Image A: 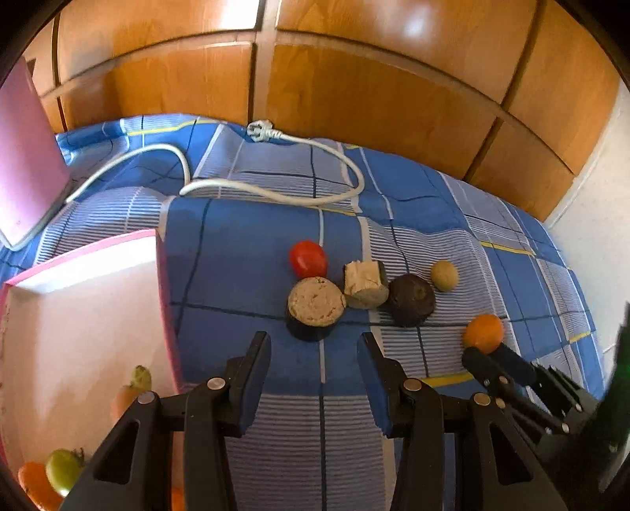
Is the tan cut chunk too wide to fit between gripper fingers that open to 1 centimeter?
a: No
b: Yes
b
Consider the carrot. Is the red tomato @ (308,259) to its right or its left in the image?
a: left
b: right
b
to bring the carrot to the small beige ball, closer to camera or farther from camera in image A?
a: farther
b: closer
a
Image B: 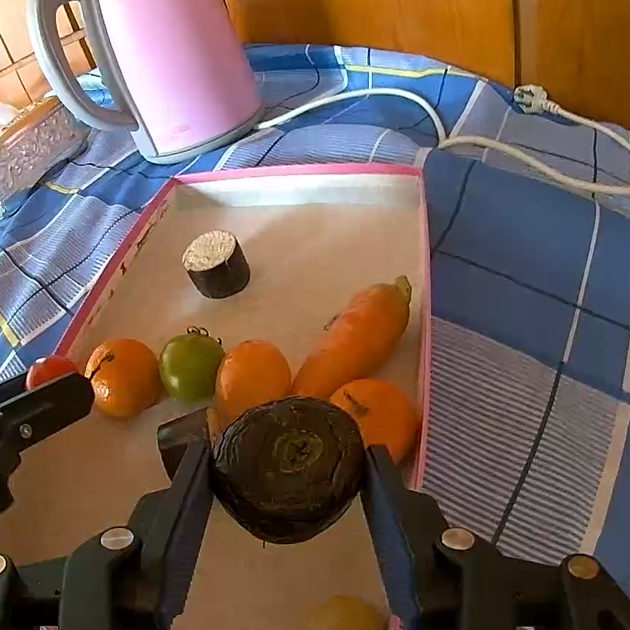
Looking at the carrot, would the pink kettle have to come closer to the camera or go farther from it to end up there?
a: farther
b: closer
b
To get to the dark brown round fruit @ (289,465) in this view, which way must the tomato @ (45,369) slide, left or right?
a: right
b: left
a
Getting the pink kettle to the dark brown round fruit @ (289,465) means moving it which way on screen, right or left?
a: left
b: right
b
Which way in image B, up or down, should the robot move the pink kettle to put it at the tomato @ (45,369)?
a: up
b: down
b
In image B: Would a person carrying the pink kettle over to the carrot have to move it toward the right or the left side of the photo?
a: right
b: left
a
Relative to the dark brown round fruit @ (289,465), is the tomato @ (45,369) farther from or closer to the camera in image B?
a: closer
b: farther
b
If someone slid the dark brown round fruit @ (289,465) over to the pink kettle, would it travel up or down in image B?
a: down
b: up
b
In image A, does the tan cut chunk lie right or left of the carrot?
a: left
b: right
b
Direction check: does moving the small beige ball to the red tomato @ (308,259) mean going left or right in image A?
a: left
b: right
a
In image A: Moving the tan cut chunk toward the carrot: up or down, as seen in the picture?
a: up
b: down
b
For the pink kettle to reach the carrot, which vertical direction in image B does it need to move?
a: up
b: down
b
